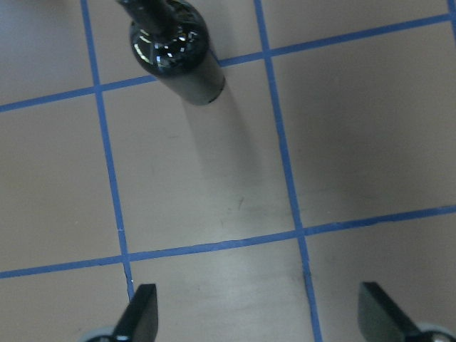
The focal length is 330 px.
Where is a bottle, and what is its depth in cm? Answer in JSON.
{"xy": [168, 30], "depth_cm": 25.6}
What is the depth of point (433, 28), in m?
0.420
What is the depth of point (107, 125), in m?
0.461
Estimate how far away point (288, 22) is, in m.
0.438
